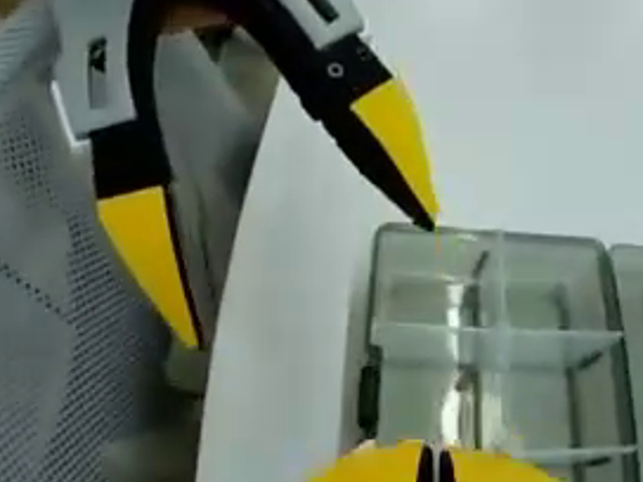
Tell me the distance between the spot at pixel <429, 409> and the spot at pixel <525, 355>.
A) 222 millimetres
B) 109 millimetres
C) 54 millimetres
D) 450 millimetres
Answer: C)
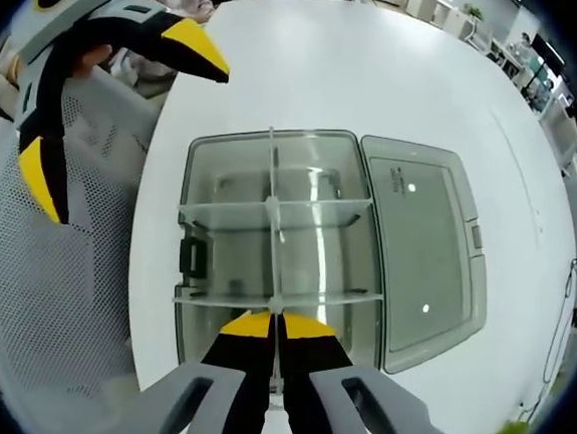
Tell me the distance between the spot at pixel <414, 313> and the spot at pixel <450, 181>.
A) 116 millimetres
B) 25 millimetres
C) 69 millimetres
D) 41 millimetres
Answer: A)
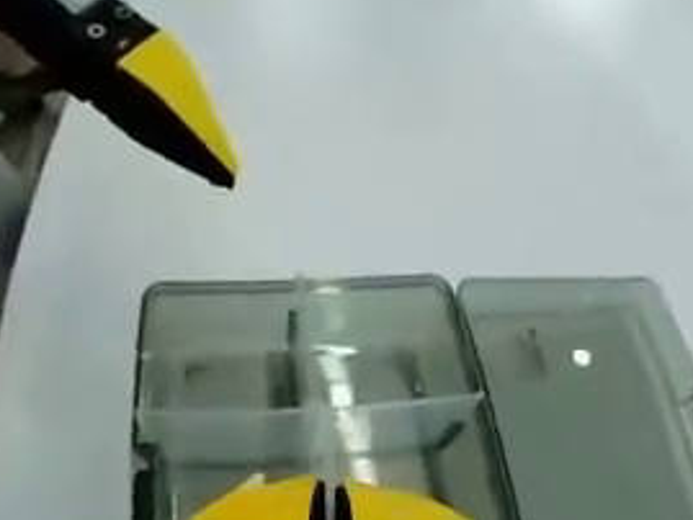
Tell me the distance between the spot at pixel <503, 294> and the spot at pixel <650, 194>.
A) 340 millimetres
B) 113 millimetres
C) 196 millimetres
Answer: C)
